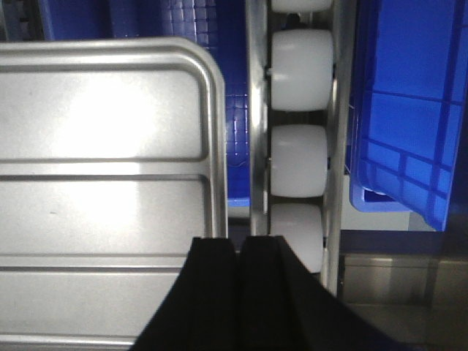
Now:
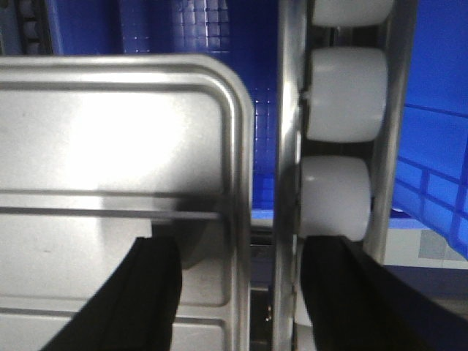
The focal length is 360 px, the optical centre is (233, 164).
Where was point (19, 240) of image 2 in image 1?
[28, 204]
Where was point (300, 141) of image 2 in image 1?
[266, 111]
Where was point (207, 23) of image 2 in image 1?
[195, 20]
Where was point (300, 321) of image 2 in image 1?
hidden
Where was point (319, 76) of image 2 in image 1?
[278, 54]
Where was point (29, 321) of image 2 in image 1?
[37, 277]
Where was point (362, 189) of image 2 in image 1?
[318, 149]
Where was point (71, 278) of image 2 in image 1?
[74, 236]
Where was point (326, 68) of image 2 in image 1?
[284, 47]
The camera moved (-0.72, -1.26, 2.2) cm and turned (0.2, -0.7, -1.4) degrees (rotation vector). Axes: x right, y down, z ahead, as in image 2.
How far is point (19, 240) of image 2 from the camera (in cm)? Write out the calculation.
Match in image 1: (28, 204)
Lens distortion: small
Without the rotation = (28, 204) rotated by (-0.2, 0.7, 1.4) degrees = (33, 200)
Shift in y = 200 - 240 = -40 px
Pixels from centre = 200 - 164 = 36 px
Depth = (focal length * move down - pixels from centre * move ahead) / shift = (360 * (-1.26) - 36 * 2.2) / (-40) = (-453.6 - 79.2) / (-40) = -532.8 / (-40) = 13.3 cm
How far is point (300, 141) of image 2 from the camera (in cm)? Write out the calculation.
Match in image 1: (266, 111)
Lens distortion: small
Without the rotation = (266, 111) rotated by (-0.2, 0.7, 1.4) degrees = (272, 113)
Shift in x = 272 - 300 = -28 px
Pixels from centre = 272 - 233 = 39 px
Depth = (focal length * move right - pixels from centre * move ahead) / shift = (360 * (-0.72) - 39 * 2.2) / (-28) = (-259.2 - 85.8) / (-28) = -345 / (-28) = 12.3 cm
